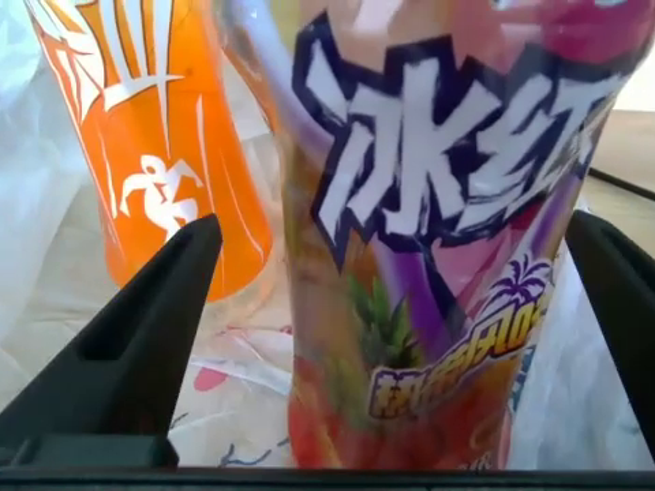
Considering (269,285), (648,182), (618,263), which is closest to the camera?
(618,263)

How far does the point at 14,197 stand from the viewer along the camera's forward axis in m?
0.200

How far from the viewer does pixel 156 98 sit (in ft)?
0.467

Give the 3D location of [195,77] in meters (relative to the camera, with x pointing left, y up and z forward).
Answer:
(0.042, 0.054, 0.148)

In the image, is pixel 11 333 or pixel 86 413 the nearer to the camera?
pixel 86 413

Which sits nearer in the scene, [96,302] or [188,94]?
[188,94]

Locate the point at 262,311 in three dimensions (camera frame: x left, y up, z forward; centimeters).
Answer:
(2.4, -2.6, 17.5)

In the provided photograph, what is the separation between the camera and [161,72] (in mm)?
140

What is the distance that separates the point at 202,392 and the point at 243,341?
0.073 feet

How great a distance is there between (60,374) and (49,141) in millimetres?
189

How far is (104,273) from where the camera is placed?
21.8 cm

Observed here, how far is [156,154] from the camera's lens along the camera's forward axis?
0.151 meters

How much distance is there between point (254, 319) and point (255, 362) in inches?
0.78

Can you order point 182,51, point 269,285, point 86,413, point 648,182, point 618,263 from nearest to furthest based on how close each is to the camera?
point 86,413 < point 618,263 < point 182,51 < point 269,285 < point 648,182

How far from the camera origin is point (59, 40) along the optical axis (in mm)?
131

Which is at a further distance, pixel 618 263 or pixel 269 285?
pixel 269 285

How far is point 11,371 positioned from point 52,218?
0.087 meters

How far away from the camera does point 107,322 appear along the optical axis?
3.26 inches

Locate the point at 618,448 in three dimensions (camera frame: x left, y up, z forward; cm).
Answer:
(-7.3, -5.1, 10.6)

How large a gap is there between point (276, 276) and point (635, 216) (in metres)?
0.197

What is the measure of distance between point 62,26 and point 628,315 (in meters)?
0.159

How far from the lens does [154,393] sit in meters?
0.082

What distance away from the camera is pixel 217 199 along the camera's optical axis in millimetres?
172
